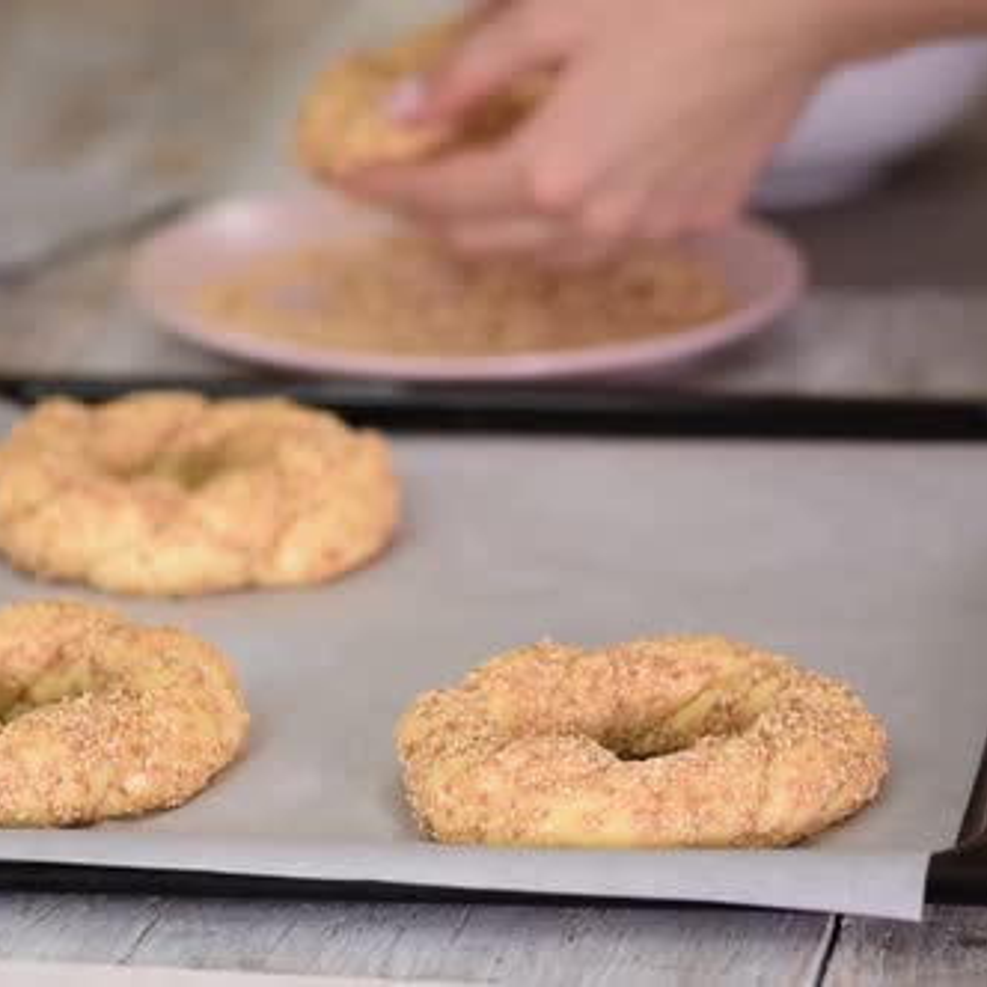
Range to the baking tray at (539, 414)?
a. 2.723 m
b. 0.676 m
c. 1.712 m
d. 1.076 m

d. 1.076 m

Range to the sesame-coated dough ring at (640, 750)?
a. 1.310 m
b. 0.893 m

b. 0.893 m

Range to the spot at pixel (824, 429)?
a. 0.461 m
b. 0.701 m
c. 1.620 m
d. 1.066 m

d. 1.066 m

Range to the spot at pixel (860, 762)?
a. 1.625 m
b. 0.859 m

b. 0.859 m

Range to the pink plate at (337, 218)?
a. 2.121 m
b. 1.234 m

b. 1.234 m

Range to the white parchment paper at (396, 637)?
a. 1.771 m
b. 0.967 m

b. 0.967 m

